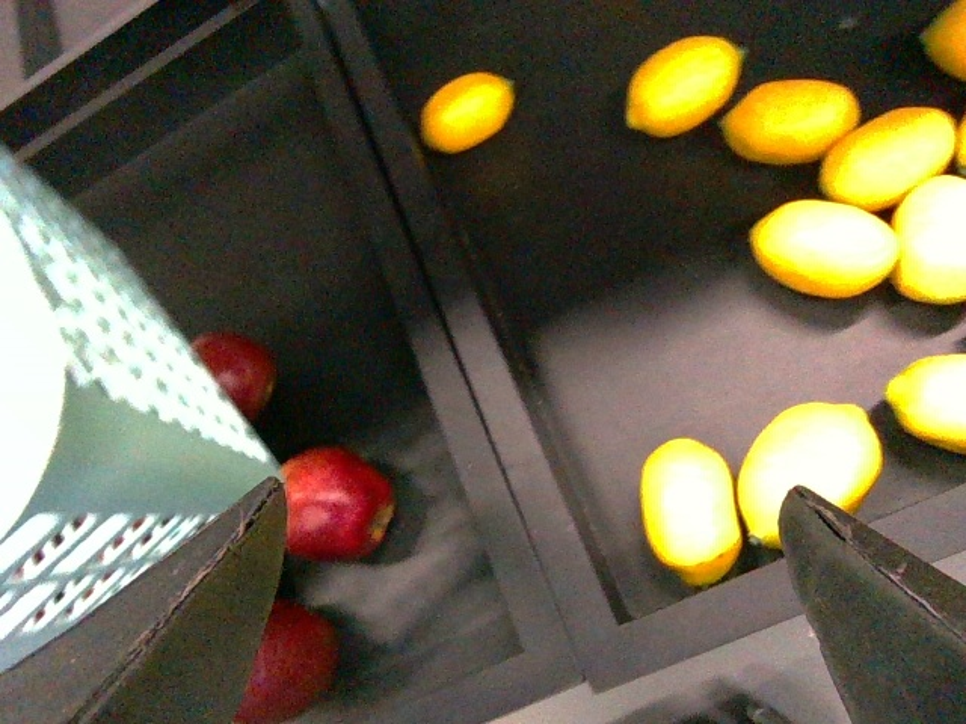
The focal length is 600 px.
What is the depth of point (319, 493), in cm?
39.8
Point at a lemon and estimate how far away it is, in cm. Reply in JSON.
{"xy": [809, 471], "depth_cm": 31.9}
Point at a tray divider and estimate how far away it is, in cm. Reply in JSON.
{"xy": [459, 344], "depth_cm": 41.4}
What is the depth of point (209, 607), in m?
0.075
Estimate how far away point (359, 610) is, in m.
0.413
